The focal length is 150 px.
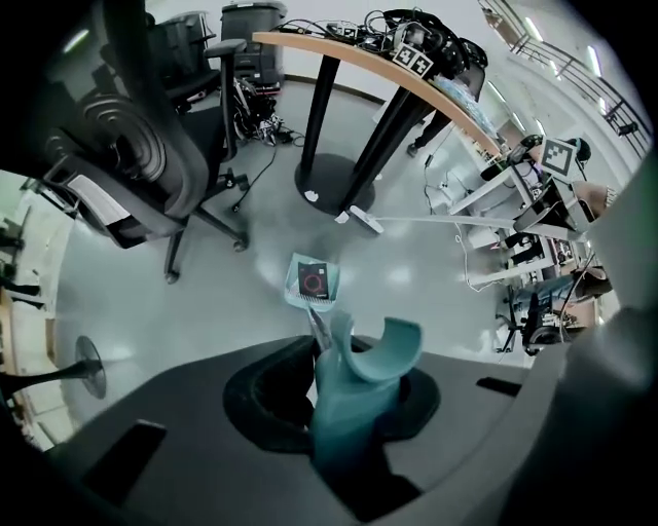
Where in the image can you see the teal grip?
(354, 380)

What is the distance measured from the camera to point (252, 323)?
2.183 ft

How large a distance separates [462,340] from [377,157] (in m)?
1.456

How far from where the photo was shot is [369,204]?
1.047 meters

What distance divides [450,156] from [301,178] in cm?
288.1

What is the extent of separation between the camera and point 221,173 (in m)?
0.828

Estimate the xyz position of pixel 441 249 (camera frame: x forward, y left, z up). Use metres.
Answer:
(1.142, -0.950, 0.108)

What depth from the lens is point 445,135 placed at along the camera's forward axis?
2.207 m

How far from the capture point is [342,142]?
1.205m

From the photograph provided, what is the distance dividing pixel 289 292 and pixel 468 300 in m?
1.487

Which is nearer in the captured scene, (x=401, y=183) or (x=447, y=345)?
(x=447, y=345)

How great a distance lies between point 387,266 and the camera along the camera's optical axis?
3.080 ft

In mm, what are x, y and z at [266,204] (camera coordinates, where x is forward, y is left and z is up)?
(850, 366, 337)

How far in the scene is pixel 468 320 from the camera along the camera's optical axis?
1.032 m

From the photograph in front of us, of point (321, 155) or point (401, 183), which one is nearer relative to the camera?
point (321, 155)

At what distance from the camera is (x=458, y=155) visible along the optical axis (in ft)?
7.205

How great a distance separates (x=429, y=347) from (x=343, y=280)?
2.500ft

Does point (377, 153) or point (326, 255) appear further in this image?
point (326, 255)
